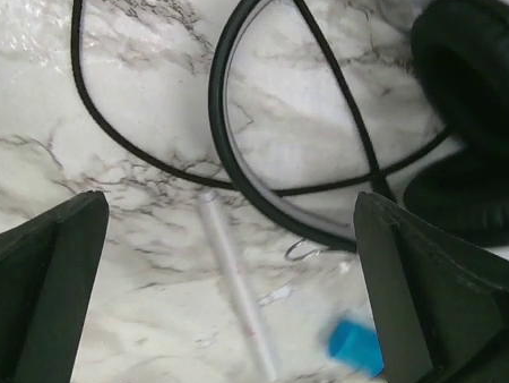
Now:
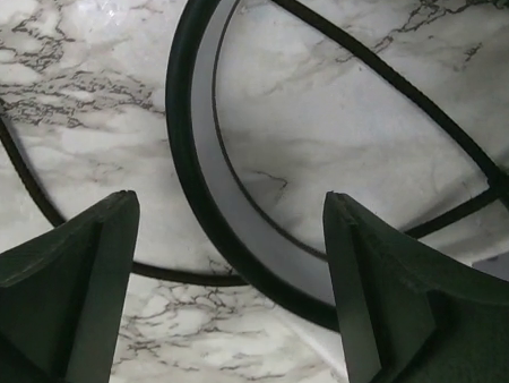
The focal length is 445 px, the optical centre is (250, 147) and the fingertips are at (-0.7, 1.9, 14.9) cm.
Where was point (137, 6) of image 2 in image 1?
out of view
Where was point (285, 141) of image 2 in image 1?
[264, 93]
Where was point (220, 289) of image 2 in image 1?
[170, 181]
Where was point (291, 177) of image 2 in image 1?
[256, 119]
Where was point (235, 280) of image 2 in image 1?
[188, 176]
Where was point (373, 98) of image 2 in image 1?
[326, 91]
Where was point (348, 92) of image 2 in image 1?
[314, 81]
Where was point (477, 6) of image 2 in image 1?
[398, 66]
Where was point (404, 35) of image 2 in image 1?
[356, 63]
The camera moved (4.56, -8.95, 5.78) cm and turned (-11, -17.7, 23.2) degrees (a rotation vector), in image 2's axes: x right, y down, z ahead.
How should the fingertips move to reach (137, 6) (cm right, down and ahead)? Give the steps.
Match in image 1: out of view, so can't triangulate
Depth ~ 16.1 cm
Right of the camera = (x - centre x) * depth / focal length = (137 - 250) * 16.1 / 445 = -4.1 cm
Down from the camera = (y - centre y) * depth / focal length = (6 - 147) * 16.1 / 445 = -5.1 cm
Offset = (right, down, depth) - fingertips = (-4.1, -5.1, 16.1) - (-0.7, 1.9, 14.9) = (-3.4, -7.0, 1.2) cm
Between the fingers? no
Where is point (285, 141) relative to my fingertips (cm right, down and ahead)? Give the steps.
Match in image 1: (264, 93)
Lens distortion: small
With the camera's turn undone = (264, 93) rotated by (11, 17.7, -23.2) degrees = (364, -31)
Shift in y = -31 - 141 = -172 px
Pixels from centre = -31 - 147 = -178 px
Depth = (focal length * move down - pixels from centre * move ahead) / shift = (445 * (-8.95) - (-178) * 5.78) / (-172) = (-3982.75 - (-1028.84)) / (-172) = -2953.91 / (-172) = 17.2 cm
Right of the camera = (x - centre x) * depth / focal length = (285 - 250) * 17.2 / 445 = 1.4 cm
Down from the camera = (y - centre y) * depth / focal length = (141 - 147) * 17.2 / 445 = -0.2 cm
Offset = (right, down, depth) - fingertips = (1.4, -0.2, 17.2) - (-0.7, 1.9, 14.9) = (2.1, -2.1, 2.3) cm
Between the fingers? no
